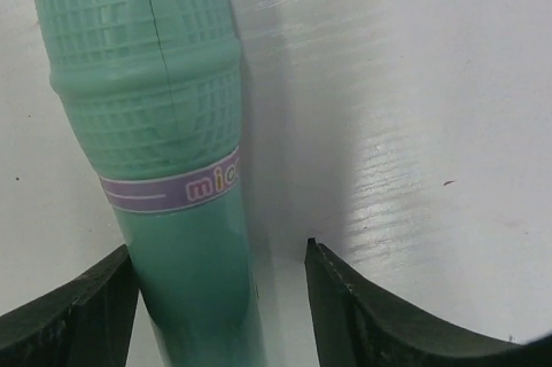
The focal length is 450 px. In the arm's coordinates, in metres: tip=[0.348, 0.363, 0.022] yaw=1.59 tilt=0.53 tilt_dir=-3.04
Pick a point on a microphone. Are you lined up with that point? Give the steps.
Microphone: at (142, 47)
Going straight down, the gripper lands at: (223, 252)
Offset right in the image ≈ -0.012 m
Offset up in the image ≈ 0.066 m
Image right, in the arm's axes = (cos(yaw), sin(yaw)) = (cos(1.59), sin(1.59)) = (-0.019, 1.000)
Image up, in the arm's axes = (-sin(yaw), cos(yaw)) = (-1.000, -0.019)
Move = offset right · image right + offset up · image up = -0.012 · (-0.019, 1.000) + 0.066 · (-1.000, -0.019) = (-0.066, -0.013) m
Target = tip + move = (0.348, 0.363) + (-0.066, -0.013) = (0.282, 0.350) m
Distance to move = √((-0.066)² + (-0.013)²) = 0.067 m
Lined up (within 0.02 m)? 0.067 ≥ 0.02, so no
